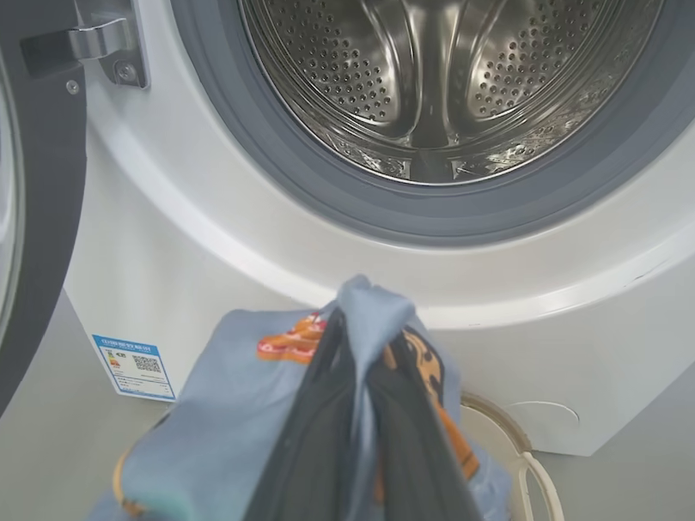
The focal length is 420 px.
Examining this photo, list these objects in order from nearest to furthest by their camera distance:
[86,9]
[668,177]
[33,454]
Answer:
[86,9], [668,177], [33,454]

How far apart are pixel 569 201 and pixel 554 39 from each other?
26.7 cm

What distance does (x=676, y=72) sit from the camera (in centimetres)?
22.9

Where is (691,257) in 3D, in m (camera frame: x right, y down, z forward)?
(0.247, -0.001, 0.289)

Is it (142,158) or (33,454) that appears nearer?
(142,158)

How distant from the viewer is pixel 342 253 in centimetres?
33.7

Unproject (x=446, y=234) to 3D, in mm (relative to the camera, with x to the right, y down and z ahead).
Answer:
(74, -19, 316)

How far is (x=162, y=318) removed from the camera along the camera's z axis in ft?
1.255

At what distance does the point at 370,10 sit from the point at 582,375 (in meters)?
0.440

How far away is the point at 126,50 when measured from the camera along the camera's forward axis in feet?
0.757

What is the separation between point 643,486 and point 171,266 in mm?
574

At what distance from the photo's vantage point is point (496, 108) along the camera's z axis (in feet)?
1.683

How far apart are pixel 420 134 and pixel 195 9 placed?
366 mm

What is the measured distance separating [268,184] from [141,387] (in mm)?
297

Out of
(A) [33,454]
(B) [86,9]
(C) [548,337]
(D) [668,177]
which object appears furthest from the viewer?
(A) [33,454]

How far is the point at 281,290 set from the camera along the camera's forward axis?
347 millimetres

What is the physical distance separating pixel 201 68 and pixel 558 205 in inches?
9.74

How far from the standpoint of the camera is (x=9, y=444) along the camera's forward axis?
0.455m

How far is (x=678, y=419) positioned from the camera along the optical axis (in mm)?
561

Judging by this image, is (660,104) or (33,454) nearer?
(660,104)

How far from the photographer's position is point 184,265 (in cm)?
33.6

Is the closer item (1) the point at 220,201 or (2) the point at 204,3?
(2) the point at 204,3

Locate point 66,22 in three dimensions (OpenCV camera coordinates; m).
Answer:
(-0.132, -0.112, 0.198)
